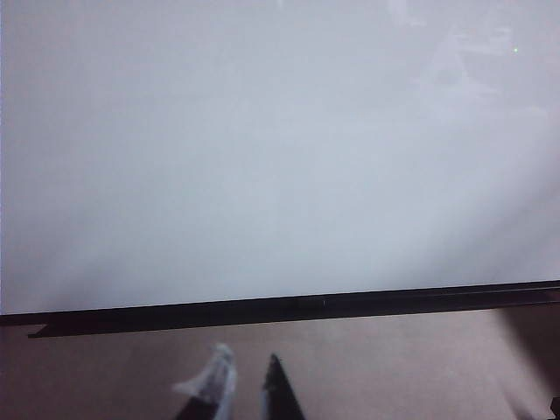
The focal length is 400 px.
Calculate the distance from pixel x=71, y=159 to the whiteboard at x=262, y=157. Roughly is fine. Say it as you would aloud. one hundred eighty-two millimetres
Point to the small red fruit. not visible
